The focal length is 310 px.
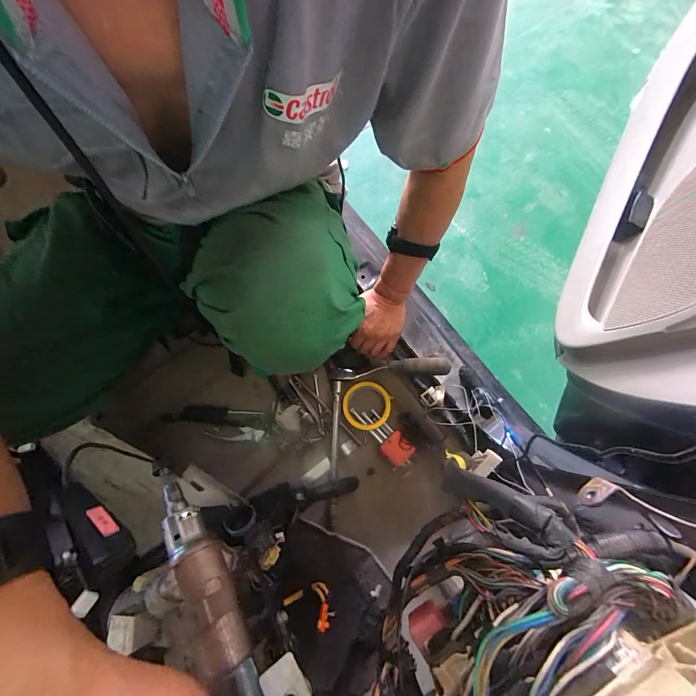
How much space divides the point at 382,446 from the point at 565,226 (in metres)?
0.988

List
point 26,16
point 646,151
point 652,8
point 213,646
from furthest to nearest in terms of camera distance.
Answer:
point 652,8
point 646,151
point 213,646
point 26,16

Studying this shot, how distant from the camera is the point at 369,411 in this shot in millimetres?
634

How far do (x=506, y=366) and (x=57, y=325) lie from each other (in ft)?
3.257

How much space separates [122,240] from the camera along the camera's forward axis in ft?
1.335

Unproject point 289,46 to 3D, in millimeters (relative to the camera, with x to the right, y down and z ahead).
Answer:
(-37, -188, 192)

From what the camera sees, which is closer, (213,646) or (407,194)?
(213,646)

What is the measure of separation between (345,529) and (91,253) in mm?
592

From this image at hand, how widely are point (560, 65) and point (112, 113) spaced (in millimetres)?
1596

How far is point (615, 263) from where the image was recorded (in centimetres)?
50.9

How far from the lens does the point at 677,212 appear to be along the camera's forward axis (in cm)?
38.7

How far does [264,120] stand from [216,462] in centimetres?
58.4

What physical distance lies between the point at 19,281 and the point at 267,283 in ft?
1.110

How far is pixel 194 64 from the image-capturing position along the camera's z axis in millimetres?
183

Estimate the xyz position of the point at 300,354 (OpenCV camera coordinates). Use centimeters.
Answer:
(-3.6, 0.5, 23.8)

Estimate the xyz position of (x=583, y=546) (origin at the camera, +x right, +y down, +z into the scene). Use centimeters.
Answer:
(13.6, 11.5, 17.4)

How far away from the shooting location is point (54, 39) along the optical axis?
0.467 ft

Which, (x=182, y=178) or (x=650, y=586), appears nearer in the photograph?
(x=650, y=586)

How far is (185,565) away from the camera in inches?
11.21

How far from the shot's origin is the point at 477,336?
36.75 inches

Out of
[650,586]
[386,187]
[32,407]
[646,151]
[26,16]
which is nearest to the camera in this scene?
[26,16]

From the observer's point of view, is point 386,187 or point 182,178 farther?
point 386,187

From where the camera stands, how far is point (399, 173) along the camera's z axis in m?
1.020
